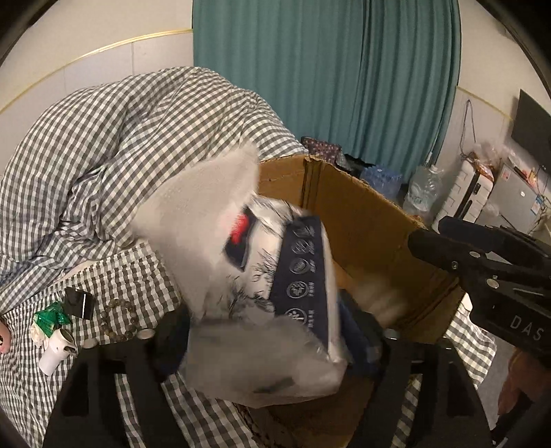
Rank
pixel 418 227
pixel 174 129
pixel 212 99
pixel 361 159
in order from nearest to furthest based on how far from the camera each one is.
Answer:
pixel 418 227 < pixel 174 129 < pixel 212 99 < pixel 361 159

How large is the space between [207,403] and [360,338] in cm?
22.2

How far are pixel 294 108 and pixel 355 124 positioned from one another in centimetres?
78.6

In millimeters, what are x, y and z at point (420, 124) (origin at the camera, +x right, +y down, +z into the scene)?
(1310, -950, 1267)

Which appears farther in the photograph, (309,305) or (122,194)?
(122,194)

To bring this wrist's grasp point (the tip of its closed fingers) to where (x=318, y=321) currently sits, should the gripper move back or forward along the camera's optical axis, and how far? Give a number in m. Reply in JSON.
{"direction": "back", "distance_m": 0.045}

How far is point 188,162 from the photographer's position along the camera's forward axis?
0.337 metres

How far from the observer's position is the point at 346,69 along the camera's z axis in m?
1.369

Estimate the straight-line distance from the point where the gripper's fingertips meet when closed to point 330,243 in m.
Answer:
0.224

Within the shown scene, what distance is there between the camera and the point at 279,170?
0.281m

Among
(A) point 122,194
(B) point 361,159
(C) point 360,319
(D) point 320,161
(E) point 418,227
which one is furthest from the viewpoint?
(B) point 361,159

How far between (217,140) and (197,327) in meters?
0.375

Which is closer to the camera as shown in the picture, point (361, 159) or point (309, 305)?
point (309, 305)

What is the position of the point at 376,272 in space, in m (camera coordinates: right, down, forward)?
(0.147, 0.049, 0.258)

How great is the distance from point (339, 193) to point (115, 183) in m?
0.357

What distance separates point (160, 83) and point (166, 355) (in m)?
0.486

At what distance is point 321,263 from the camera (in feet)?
0.354

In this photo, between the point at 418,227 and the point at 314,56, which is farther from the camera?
the point at 314,56

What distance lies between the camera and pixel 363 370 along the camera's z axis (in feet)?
0.225

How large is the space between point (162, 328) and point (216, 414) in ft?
0.655

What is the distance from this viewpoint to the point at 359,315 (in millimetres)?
86

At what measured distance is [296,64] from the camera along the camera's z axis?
3.879 ft

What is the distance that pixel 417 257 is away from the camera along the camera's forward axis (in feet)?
0.357

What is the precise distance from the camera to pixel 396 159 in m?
1.666

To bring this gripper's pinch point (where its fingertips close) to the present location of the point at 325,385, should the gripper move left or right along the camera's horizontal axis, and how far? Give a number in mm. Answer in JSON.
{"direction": "right", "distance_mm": 27}

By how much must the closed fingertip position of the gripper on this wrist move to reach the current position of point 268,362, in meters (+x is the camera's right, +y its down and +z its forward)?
(0.001, 0.021, -0.048)

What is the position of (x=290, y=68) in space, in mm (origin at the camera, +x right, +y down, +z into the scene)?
(169, -1225, 1186)
